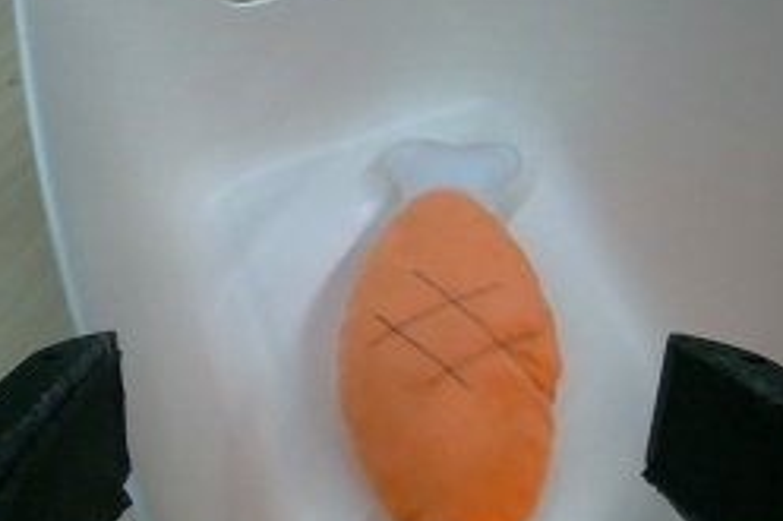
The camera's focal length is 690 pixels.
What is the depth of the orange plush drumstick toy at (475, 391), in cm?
22.5
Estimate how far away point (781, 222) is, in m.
0.214
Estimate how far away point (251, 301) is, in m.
0.280
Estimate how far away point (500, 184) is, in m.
0.273
